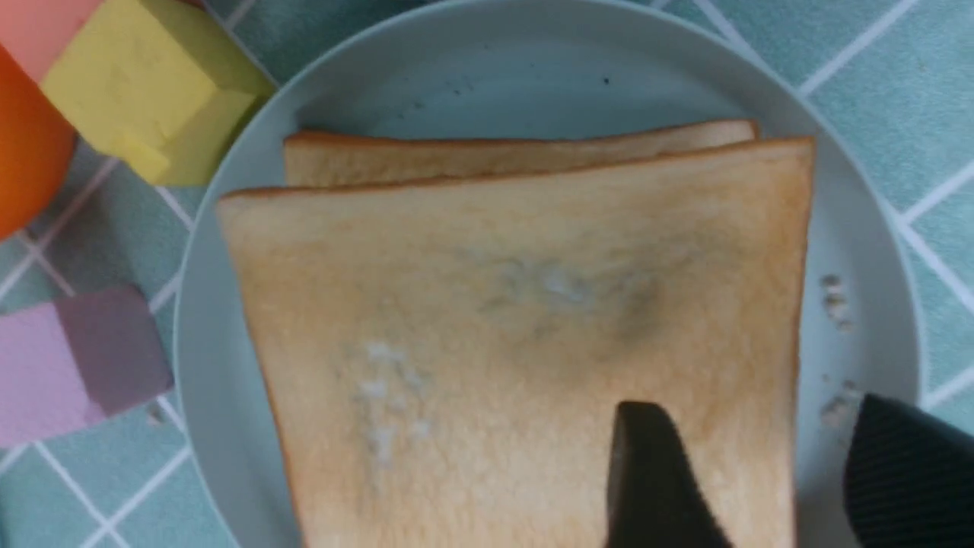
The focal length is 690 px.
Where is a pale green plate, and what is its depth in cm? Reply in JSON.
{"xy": [533, 75], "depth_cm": 17.5}
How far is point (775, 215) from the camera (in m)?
0.136
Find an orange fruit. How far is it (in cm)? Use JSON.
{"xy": [23, 152], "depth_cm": 17.5}
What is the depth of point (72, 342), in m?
0.175
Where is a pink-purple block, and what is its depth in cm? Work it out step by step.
Pixel: (75, 366)
Endpoints: (53, 301), (90, 425)
Size in pixels = √((90 − 53)² + (425 − 301)²) = 129 px
Physical size ≈ 3.3 cm
Depth = focal length × physical size / size in pixels = 690 × 3.3 / 129 = 17.7 cm
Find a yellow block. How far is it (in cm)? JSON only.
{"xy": [152, 82], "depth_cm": 14.9}
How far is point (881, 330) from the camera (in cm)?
16.9
